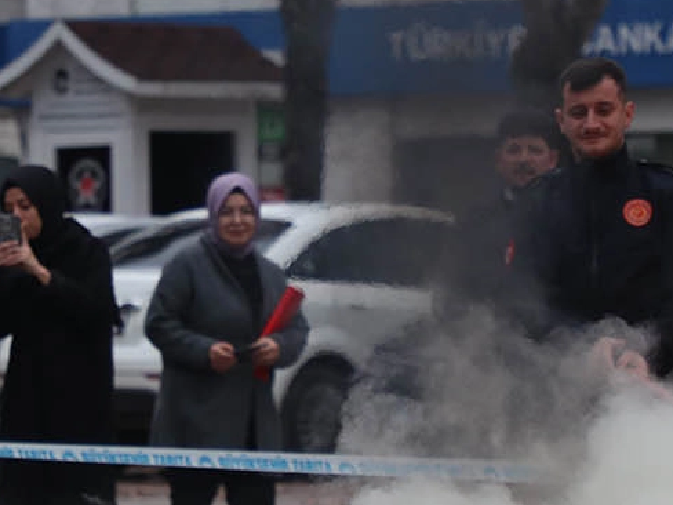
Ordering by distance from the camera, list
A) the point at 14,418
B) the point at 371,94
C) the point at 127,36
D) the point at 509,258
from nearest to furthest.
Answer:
the point at 371,94 → the point at 509,258 → the point at 14,418 → the point at 127,36

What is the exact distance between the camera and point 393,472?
927cm

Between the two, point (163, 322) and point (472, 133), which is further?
point (163, 322)

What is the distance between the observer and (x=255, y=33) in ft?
33.1

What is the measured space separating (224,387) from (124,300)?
13.1 m

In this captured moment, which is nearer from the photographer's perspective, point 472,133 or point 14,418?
point 472,133

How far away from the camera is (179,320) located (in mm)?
17239

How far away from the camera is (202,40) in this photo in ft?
83.8

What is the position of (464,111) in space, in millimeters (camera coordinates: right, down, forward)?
(254, -281, 8398)

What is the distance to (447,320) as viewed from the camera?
9.46m

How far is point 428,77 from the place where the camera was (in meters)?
8.29

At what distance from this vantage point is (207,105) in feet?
90.8

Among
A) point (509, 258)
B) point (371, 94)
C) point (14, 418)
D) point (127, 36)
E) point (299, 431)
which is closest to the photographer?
point (371, 94)

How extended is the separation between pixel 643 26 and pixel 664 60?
7.11 feet

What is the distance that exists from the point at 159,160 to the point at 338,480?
3698 cm

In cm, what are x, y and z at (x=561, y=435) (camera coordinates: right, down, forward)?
(49, 40, 911)

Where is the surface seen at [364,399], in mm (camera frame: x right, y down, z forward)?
(66, 341, 9782)

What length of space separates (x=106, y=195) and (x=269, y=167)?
43.4 metres

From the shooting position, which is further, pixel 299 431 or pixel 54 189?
pixel 299 431

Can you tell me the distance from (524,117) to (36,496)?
775cm

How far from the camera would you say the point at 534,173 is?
9856mm

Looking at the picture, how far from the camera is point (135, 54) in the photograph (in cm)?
4559

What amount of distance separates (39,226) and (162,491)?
13053 millimetres
